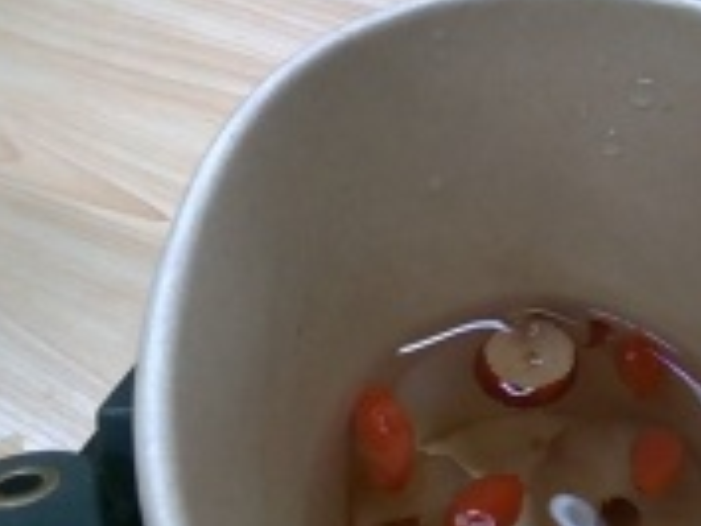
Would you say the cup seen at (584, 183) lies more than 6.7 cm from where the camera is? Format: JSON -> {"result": true}
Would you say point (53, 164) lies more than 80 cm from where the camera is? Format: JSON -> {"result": false}
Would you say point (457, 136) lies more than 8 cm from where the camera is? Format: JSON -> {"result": true}
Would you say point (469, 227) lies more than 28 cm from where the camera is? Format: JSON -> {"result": false}
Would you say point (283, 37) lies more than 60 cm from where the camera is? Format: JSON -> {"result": false}
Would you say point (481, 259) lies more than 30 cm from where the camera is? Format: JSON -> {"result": false}
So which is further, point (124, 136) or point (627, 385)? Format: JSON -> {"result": "point (124, 136)"}
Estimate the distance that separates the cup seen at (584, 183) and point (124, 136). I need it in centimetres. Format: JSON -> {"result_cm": 27.5}
